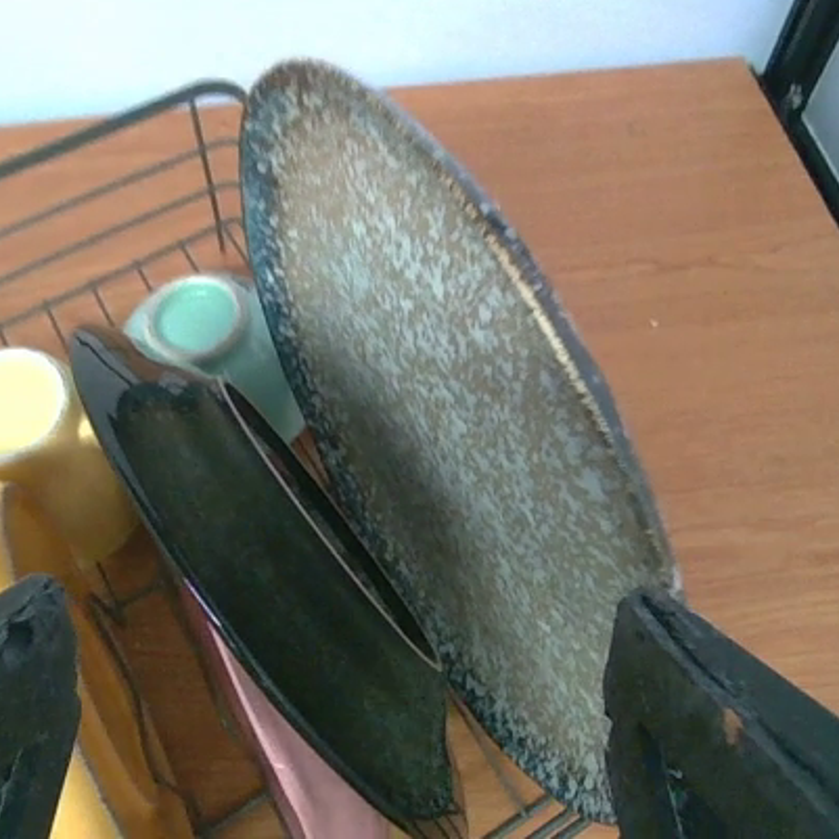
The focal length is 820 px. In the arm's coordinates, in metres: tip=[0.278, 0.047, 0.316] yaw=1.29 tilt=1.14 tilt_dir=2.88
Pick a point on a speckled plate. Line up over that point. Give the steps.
Speckled plate: at (450, 390)
Going straight down, the gripper lands at: (381, 806)
Offset right in the picture ~ 0.027 m
Offset up in the picture ~ 0.113 m
Picture right, in the arm's axes = (cos(yaw), sin(yaw)) = (cos(1.29), sin(1.29)) = (0.277, 0.961)
Picture up, in the arm's axes = (-sin(yaw), cos(yaw)) = (-0.961, 0.277)
Move = offset right * picture right + offset up * picture up = 0.027 * (0.277, 0.961) + 0.113 * (-0.961, 0.277) = (-0.101, 0.057) m
Goal = tip + move = (0.278, 0.047) + (-0.101, 0.057) = (0.177, 0.104) m
Distance to move = sqrt((-0.101)**2 + 0.057**2) = 0.116 m
Lined up to begin with (within 0.02 m)? 0.116 >= 0.02, so no
